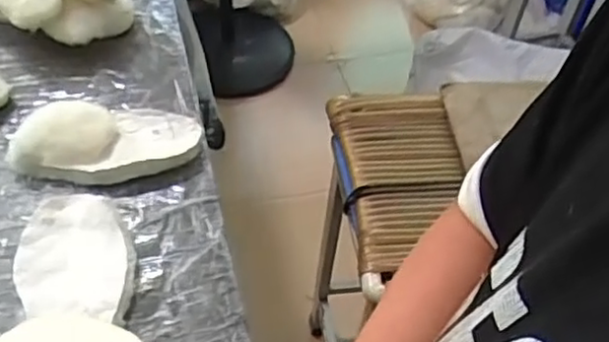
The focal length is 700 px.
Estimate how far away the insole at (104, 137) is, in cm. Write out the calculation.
Endpoints: (13, 133), (196, 155)
Real size ~ 19.3 cm
Size in the image = sqrt((196 - 13)**2 + (155 - 133)**2) = 184 px
Depth = focal length * real size / size in the image = 700 * 19.3 / 184 = 73.4 cm
